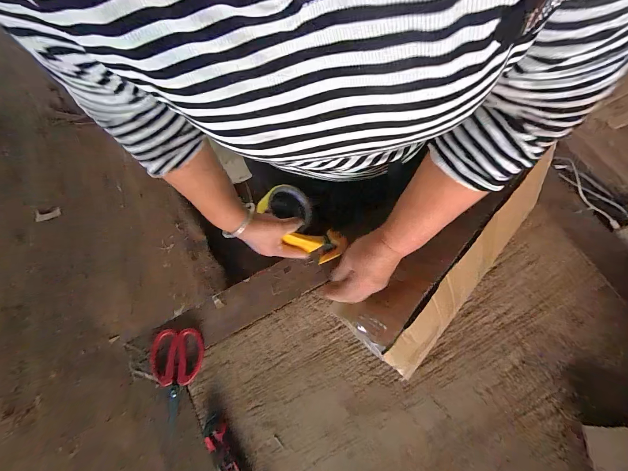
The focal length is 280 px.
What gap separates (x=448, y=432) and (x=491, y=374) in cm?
13.2

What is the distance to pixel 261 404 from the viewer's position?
50.6cm

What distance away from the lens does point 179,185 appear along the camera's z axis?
374mm

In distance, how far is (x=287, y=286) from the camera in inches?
22.57

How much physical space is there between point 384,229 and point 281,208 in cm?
23.9

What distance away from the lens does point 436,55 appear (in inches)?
6.31

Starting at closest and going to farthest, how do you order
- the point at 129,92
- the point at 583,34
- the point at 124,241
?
1. the point at 583,34
2. the point at 129,92
3. the point at 124,241

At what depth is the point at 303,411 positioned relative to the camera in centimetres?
50.4

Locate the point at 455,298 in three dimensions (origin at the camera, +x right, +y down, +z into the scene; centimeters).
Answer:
(28.4, 12.5, 55.3)

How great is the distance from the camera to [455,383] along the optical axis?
1.675ft

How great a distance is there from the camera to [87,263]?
3.241ft

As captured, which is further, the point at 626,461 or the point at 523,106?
the point at 626,461

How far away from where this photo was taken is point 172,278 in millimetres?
1180

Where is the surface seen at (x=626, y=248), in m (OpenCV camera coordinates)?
(0.652, 0.027, 0.577)

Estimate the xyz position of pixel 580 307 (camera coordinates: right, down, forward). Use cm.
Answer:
(52.4, 14.2, 54.2)

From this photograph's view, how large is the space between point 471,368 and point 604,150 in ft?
1.949

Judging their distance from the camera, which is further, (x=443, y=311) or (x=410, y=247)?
(x=443, y=311)

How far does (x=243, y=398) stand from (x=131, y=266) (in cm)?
97.5

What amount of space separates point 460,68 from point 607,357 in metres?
0.657

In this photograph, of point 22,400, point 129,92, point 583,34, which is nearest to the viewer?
point 583,34

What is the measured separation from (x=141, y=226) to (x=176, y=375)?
941mm

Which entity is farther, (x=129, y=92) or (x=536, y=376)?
(x=536, y=376)

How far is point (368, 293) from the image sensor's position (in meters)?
0.389
